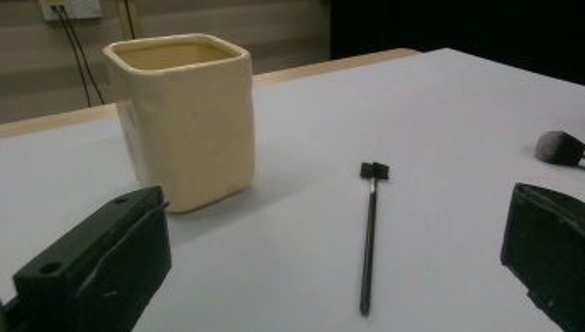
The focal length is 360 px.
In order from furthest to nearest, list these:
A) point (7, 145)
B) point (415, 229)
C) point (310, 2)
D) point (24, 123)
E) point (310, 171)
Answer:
point (310, 2) → point (24, 123) → point (7, 145) → point (310, 171) → point (415, 229)

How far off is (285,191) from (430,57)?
470 mm

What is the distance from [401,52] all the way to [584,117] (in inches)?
14.78

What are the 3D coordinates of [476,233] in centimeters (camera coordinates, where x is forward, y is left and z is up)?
(26.1, -13.6, -5.0)

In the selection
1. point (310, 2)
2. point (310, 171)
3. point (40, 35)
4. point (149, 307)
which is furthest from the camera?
point (310, 2)

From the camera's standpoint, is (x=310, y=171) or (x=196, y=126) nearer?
(x=196, y=126)

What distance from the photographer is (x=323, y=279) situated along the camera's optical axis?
0.222m

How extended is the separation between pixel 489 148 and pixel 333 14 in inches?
48.52

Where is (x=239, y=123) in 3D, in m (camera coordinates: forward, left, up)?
(0.257, 0.037, 0.030)

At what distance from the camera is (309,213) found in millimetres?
276

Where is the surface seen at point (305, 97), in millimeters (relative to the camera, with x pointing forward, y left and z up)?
(471, -17, 89)

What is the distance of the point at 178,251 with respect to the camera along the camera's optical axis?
241 millimetres

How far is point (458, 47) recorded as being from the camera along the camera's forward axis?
1229 mm

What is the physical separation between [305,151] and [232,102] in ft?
0.415

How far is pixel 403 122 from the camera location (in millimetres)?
417

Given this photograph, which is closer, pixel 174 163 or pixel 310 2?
pixel 174 163

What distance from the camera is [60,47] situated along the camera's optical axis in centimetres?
124.5

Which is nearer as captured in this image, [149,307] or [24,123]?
[149,307]

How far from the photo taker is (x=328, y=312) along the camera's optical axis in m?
0.203

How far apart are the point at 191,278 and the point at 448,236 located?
180 millimetres

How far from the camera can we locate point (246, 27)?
165.3 centimetres

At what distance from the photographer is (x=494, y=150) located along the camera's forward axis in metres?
0.367

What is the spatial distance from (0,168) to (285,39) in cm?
163.4
